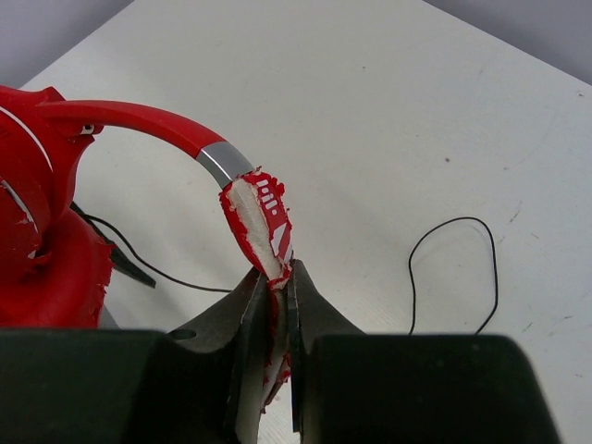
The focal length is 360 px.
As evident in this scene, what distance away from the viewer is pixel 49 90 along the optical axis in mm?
136

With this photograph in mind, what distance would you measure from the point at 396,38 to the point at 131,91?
0.472 meters

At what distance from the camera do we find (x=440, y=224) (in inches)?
18.36

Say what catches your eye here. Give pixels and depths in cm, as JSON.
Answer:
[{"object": "cups", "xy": [37, 250], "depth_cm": 15.4}]

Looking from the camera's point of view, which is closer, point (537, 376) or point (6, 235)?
point (6, 235)

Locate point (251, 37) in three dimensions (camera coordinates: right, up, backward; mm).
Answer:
(-82, 343, -650)

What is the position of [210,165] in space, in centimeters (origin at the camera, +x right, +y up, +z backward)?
(-2.8, 2.0, -11.8)

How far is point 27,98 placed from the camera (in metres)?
0.134

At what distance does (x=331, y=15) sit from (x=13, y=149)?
2.080ft

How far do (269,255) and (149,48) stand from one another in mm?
723

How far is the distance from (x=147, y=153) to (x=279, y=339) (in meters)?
0.553

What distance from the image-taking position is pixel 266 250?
0.118 m

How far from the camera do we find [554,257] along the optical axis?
0.427 metres

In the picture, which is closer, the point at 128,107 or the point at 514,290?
the point at 128,107

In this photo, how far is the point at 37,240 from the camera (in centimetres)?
14.9

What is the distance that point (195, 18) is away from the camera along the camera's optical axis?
0.697 meters

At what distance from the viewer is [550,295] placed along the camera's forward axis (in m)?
0.413

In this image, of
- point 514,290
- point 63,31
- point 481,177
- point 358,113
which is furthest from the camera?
point 63,31
